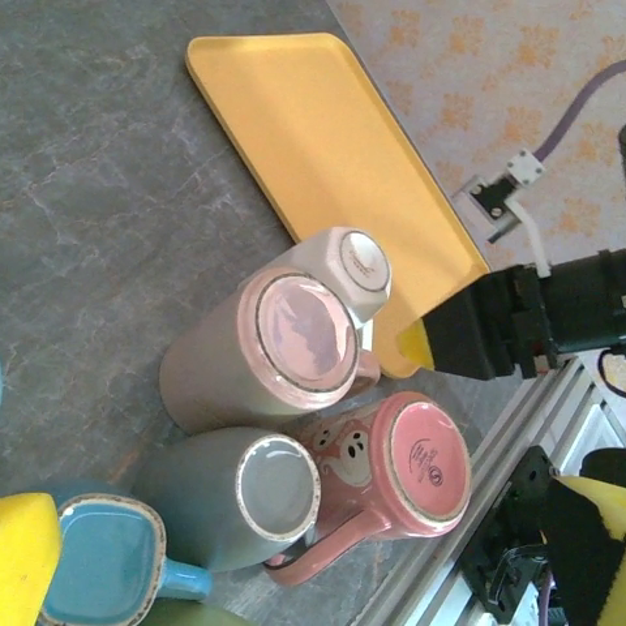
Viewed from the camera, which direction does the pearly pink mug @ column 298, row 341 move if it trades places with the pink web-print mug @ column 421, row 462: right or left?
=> Right.
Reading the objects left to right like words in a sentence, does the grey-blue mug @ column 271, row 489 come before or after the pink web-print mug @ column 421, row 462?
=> Before.
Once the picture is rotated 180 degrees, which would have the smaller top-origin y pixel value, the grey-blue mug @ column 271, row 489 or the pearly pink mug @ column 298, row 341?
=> The grey-blue mug.
